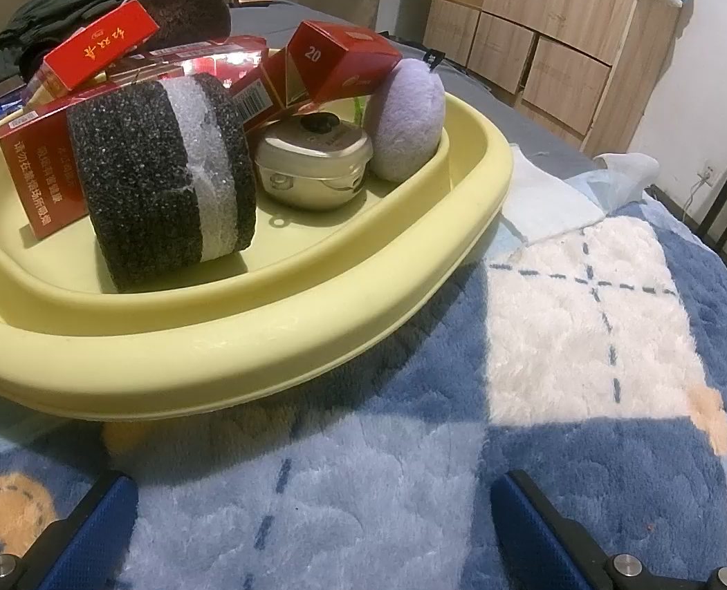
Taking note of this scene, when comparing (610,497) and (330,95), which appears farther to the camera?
(330,95)

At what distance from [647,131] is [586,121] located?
405mm

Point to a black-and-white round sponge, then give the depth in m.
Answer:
(172,186), 0.113 m

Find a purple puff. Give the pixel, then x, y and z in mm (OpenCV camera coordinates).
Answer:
(411, 120), at (22, -76, 175)

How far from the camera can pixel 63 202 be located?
14.8 centimetres

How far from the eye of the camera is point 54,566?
0.172 feet

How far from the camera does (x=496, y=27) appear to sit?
1512mm

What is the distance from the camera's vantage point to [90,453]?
0.319ft

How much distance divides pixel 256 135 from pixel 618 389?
16.7 cm

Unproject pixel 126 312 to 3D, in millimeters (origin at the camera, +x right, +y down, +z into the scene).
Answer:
(-61, 3, 100)

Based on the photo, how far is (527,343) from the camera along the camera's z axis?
0.461ft

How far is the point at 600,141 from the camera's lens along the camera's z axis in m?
1.424

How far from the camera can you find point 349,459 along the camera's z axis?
109mm

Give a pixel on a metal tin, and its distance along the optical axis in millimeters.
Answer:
(314, 162), 159 millimeters

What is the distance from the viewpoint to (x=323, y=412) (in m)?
0.118

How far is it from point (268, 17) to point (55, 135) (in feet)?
1.465

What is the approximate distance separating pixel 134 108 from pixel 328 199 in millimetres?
83

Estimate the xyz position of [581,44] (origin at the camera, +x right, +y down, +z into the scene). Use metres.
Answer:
(0.817, -0.936, 1.237)

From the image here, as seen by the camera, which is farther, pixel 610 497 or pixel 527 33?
pixel 527 33

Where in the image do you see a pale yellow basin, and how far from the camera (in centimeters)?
(144,372), 7.7 centimeters

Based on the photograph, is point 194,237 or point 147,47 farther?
point 147,47
